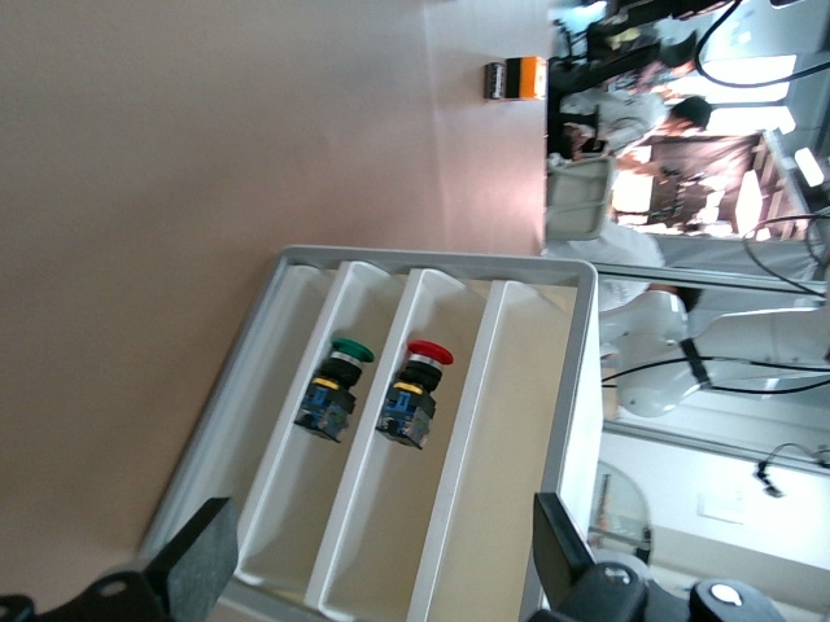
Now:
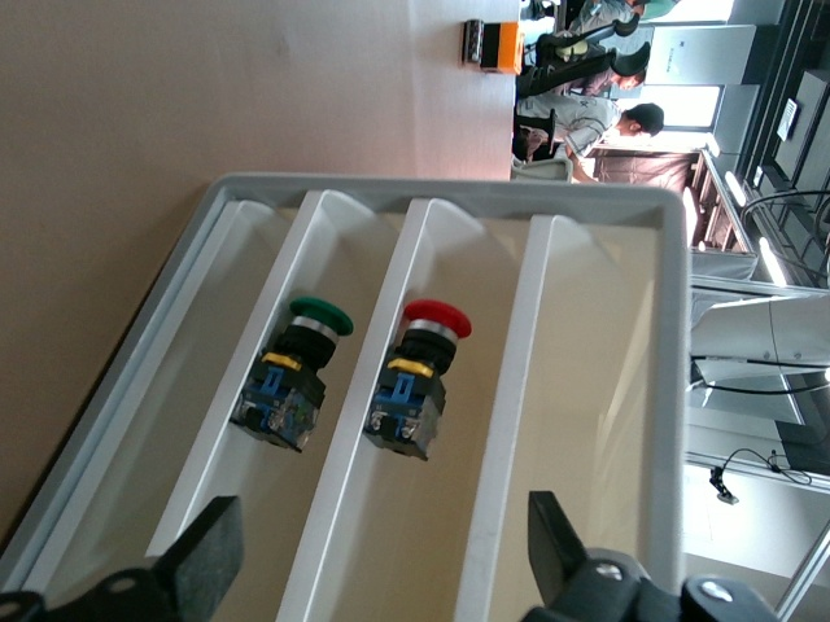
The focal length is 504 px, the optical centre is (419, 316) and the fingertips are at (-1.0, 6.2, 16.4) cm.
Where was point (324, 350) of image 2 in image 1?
[354, 374]
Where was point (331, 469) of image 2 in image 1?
[355, 455]
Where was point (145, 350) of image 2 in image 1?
[238, 374]
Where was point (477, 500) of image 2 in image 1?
[442, 473]
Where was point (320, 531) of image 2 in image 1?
[349, 492]
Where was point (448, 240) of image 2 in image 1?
[441, 292]
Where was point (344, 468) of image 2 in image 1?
[363, 453]
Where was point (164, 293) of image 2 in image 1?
[247, 335]
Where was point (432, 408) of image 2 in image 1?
[422, 415]
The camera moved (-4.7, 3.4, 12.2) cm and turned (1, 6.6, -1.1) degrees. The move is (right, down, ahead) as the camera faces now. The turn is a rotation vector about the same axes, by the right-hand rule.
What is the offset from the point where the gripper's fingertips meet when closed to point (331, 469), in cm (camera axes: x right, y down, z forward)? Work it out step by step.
Same point in image 1: (355, 455)
Lens distortion: small
With the camera's turn undone = (355, 455) rotated by (-1, -6.6, 1.1) degrees = (292, 466)
Shift in x = 292 − 331 = -39 px
Pixels from centre = 292 − 419 = -127 px
Depth = (focal length × move right − pixels from centre × move ahead) ÷ shift = (504 × (-4.7) − (-127) × 12.2) ÷ (-39) = (-2368.8 − (-1549.4)) ÷ (-39) = -819.4 ÷ (-39) = 21.0 cm
Right of the camera = (x − centre x) × depth ÷ focal length = (331 − 419) × 21.0 ÷ 504 = -3.7 cm
Down from the camera = (y − centre y) × depth ÷ focal length = (469 − 316) × 21.0 ÷ 504 = 6.4 cm
From the fingertips = (right, down, depth) − fingertips = (-3.7, 6.4, 21.0) − (-1.0, 6.2, 16.4) = (-2.7, 0.2, 4.6) cm
Between the fingers? no
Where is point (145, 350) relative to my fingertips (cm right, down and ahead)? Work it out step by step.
Same point in image 1: (238, 374)
Lens distortion: small
With the camera's turn undone = (238, 374) rotated by (-1, -6.6, 1.1) degrees = (168, 382)
Shift in y = 382 − 350 = 32 px
Pixels from centre = 382 − 316 = 66 px
Depth = (focal length × move down − pixels from centre × move ahead) ÷ shift = (504 × 3.4 − 66 × 12.2) ÷ 32 = (1713.6 − 805.2) ÷ 32 = 908.4 ÷ 32 = 28.4 cm
Right of the camera = (x − centre x) × depth ÷ focal length = (145 − 419) × 28.4 ÷ 504 = -15.4 cm
Down from the camera = (y − centre y) × depth ÷ focal length = (350 − 316) × 28.4 ÷ 504 = 1.9 cm
From the fingertips = (right, down, depth) − fingertips = (-15.4, 1.9, 28.4) − (-1.0, 6.2, 16.4) = (-14.4, -4.3, 12.0) cm
Between the fingers? no
